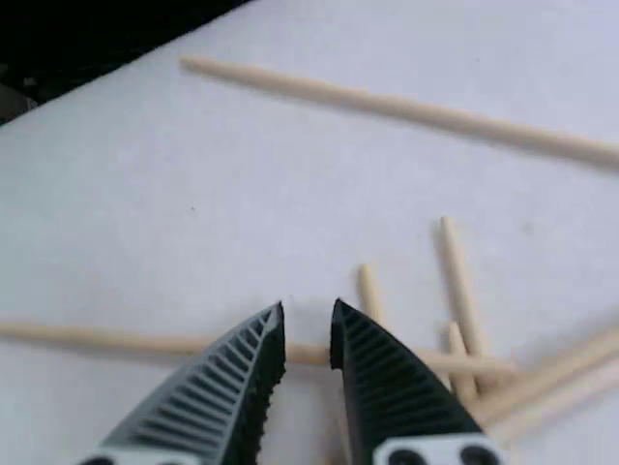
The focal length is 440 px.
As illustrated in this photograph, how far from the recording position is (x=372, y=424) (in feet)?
0.28

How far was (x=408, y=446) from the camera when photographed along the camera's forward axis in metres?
0.08

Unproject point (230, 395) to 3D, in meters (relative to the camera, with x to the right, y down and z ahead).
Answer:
(-0.015, 0.035, 0.094)

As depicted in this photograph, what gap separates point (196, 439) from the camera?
0.08 meters

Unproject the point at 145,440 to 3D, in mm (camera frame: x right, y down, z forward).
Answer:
(-30, 40, 84)

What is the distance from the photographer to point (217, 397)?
3.70 inches

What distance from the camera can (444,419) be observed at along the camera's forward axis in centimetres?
8.7

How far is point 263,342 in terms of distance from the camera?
11.3 centimetres

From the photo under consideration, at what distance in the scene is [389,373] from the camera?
0.10m

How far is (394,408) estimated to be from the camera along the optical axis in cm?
9.0

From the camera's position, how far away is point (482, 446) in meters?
0.08
